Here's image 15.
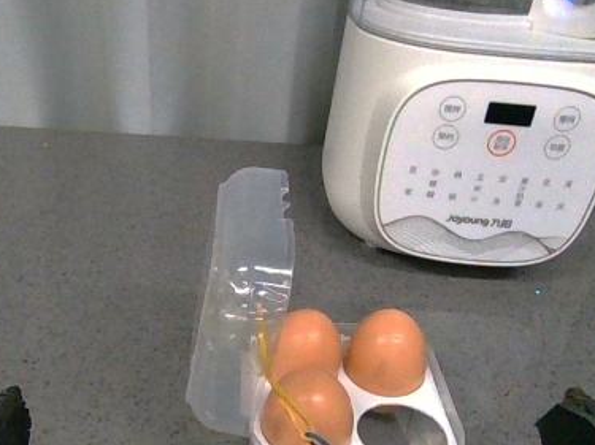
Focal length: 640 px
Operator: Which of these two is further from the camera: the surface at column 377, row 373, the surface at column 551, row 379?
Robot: the surface at column 551, row 379
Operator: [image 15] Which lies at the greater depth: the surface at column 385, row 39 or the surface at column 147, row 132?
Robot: the surface at column 147, row 132
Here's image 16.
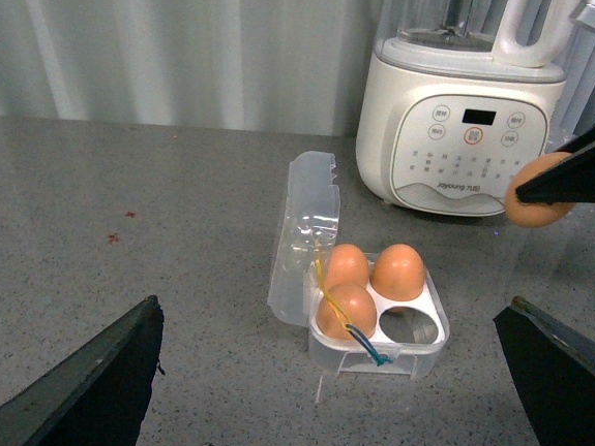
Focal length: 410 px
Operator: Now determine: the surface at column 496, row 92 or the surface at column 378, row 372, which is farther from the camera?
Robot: the surface at column 496, row 92
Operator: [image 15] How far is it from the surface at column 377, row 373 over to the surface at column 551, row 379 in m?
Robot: 0.149 m
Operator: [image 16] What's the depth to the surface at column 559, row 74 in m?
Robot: 0.410 m
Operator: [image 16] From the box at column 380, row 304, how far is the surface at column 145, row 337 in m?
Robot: 0.241 m
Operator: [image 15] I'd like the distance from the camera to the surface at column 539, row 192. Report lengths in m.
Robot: 0.447 m
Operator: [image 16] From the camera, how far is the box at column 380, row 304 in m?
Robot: 0.306 m
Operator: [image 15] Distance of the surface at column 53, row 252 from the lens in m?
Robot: 0.465 m
